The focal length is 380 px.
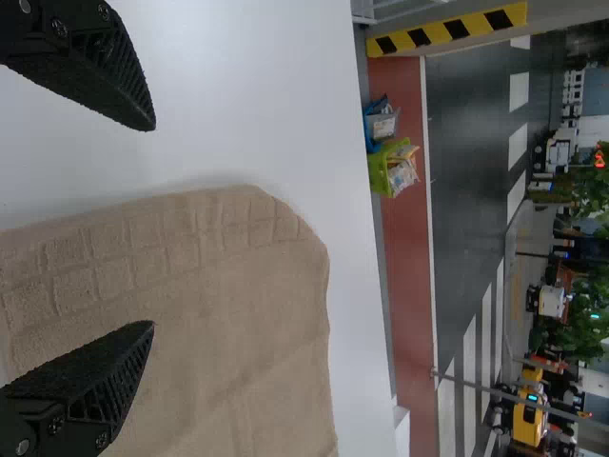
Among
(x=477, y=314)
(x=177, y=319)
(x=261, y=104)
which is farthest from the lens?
(x=477, y=314)

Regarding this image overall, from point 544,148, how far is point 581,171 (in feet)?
2.933

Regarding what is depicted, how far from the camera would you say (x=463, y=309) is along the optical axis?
434.8 cm

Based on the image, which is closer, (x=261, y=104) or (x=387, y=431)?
(x=261, y=104)

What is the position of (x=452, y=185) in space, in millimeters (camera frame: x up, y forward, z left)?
(389, 3648, -1454)

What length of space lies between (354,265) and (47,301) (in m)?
0.401

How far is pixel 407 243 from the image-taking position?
9.306 feet

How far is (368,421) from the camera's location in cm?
64.4

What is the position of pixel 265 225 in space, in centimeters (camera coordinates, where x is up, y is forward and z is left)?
(0.0, 39.5, 4.1)

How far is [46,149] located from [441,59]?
3.479 metres

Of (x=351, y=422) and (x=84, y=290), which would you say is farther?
(x=351, y=422)

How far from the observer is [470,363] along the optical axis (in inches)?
188.89

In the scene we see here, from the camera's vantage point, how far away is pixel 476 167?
4.339 metres

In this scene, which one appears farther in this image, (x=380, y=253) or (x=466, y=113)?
(x=466, y=113)

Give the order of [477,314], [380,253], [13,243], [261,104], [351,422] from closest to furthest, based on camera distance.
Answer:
1. [13,243]
2. [261,104]
3. [351,422]
4. [380,253]
5. [477,314]

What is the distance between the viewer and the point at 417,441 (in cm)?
338.6

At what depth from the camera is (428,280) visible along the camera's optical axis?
3.278m

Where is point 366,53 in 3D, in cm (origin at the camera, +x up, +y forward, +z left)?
(98.7, 214.6, -36.3)

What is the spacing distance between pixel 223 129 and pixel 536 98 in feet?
30.851

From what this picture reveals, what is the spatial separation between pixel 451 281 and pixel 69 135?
4017 mm

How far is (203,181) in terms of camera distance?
0.339 m

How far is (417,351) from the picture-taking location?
3186mm

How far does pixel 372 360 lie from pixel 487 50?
4.877 m
